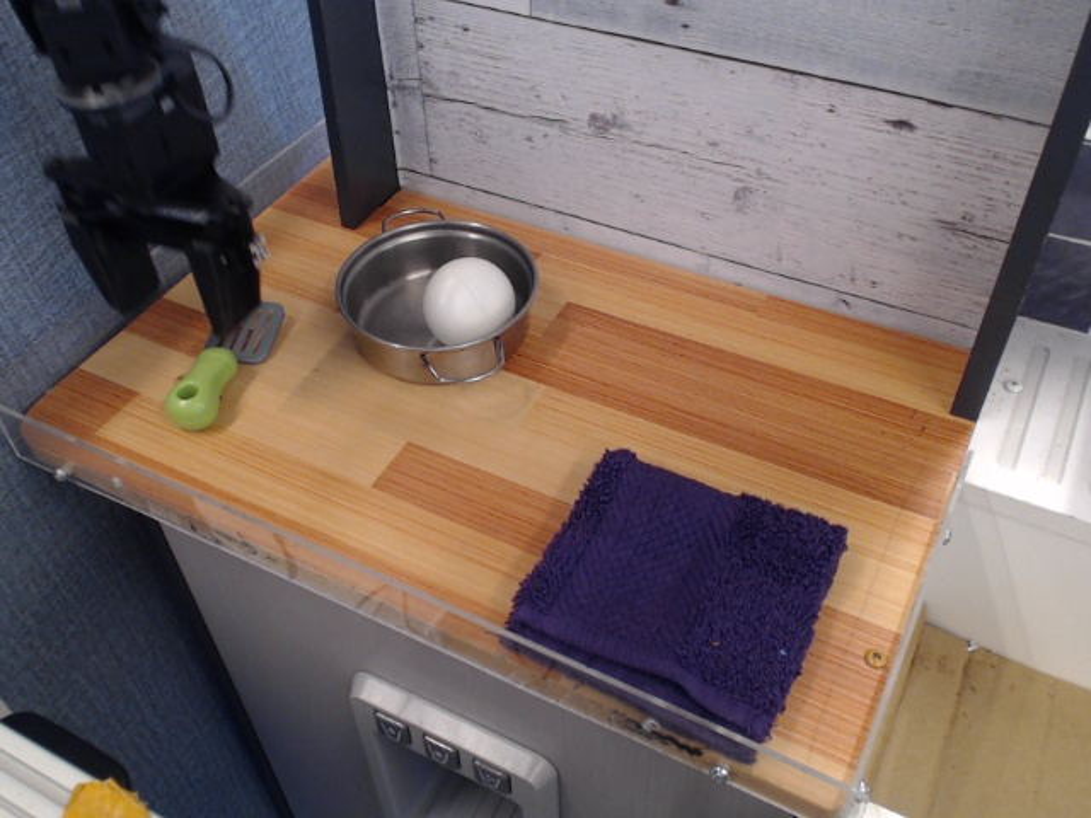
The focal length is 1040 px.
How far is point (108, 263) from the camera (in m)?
0.451
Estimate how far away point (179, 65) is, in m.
0.408
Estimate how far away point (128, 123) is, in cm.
39.1
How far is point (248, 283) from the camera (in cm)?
45.3
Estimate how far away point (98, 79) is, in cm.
38.3
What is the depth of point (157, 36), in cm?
39.0
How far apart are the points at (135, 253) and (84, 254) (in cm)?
2.4
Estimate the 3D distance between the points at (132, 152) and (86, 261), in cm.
7.4
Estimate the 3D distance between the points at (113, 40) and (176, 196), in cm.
6.3
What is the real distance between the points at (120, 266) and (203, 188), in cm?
7.0
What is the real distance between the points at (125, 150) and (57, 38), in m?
0.045
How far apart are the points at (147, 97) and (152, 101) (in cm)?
1.1
